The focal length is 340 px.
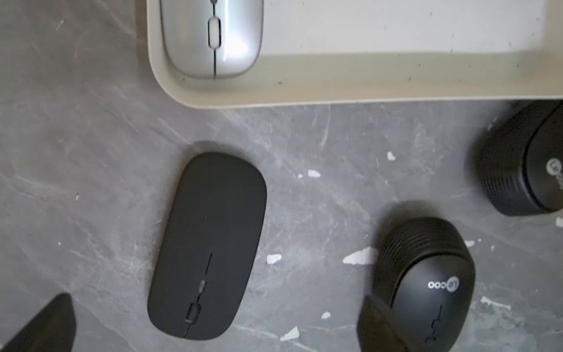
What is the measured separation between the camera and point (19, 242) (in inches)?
7.62

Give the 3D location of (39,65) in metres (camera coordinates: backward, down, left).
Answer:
(-0.172, -0.060, 0.143)

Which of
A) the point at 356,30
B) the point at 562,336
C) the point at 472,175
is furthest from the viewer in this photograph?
the point at 562,336

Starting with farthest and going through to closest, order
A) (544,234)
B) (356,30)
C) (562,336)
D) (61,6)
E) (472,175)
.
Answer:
(562,336) > (544,234) > (472,175) > (356,30) > (61,6)

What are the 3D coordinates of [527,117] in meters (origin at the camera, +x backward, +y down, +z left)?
(-0.266, -0.040, -0.160)

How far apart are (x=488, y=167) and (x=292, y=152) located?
0.444ft

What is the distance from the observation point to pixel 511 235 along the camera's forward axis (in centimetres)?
29.8

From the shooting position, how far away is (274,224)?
0.795ft

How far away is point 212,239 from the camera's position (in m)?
0.217

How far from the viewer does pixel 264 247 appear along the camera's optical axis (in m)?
0.244

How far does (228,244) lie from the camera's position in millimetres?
220

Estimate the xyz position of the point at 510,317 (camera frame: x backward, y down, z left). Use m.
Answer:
(-0.315, 0.095, -0.164)

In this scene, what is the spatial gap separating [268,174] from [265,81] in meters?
0.057

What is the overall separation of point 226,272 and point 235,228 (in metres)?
0.026

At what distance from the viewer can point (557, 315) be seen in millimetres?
327

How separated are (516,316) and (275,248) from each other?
196 mm

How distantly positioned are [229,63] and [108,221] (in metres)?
0.121

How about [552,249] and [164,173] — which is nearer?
[164,173]

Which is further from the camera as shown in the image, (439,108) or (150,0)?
(439,108)

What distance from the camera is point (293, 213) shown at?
0.802 ft

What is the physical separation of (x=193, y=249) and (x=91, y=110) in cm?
10.3

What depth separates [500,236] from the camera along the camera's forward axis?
0.296 m
